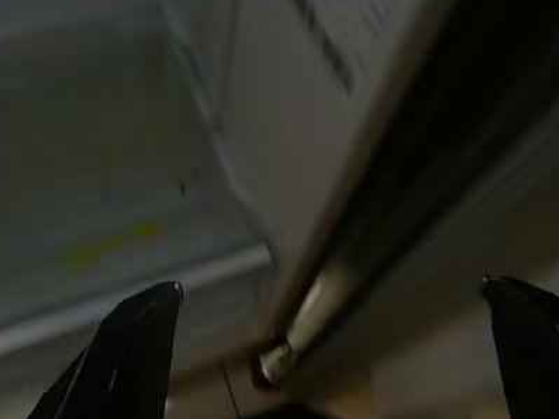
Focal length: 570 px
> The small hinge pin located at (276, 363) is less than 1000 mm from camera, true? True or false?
True.
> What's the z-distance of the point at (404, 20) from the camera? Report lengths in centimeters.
16.4 cm.
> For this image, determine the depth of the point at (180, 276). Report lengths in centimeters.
39.6 cm.
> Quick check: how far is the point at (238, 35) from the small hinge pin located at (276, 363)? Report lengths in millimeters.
443 mm.
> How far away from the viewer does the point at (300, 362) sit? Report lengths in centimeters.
50.8 cm.
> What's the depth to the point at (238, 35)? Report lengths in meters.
0.317 m.
